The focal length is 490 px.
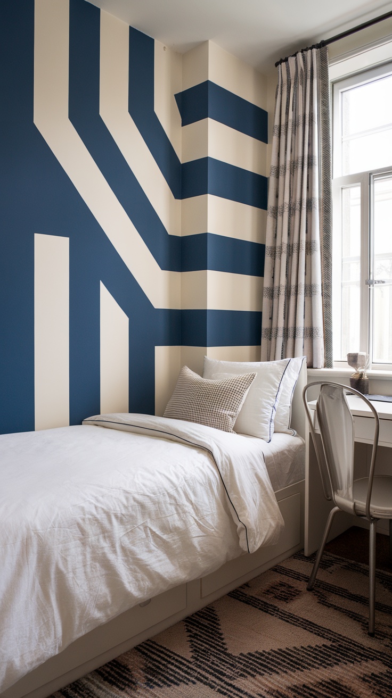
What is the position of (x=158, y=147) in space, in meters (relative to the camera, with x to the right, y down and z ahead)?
(-0.23, -1.22, 2.96)

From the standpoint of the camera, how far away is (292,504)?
2412 millimetres

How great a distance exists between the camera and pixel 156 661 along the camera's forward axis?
1629mm

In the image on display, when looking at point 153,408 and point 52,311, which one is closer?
point 52,311

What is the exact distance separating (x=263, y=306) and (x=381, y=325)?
73 centimetres

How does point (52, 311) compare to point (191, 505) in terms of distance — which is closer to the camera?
point (191, 505)

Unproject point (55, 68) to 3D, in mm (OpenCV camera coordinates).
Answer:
(-695, -1390, 2426)

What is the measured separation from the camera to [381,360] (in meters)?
2.90

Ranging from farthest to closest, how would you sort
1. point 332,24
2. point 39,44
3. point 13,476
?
1. point 332,24
2. point 39,44
3. point 13,476

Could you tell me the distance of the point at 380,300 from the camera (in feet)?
9.52

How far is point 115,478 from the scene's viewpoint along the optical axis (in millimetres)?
1619

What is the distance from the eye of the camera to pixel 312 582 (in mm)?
2068

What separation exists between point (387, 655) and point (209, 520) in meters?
0.73

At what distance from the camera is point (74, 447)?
1985 mm

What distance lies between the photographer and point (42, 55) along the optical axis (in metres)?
2.38

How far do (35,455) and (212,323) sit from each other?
57.8 inches

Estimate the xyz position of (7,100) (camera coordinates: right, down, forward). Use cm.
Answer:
(-87, -114, 225)

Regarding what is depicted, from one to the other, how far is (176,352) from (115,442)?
3.77ft

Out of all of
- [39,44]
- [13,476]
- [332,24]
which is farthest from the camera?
[332,24]

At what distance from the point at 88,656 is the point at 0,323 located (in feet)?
4.61

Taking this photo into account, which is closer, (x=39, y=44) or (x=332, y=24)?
(x=39, y=44)

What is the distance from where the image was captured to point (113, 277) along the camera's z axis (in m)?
2.72

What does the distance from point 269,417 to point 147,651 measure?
116 cm
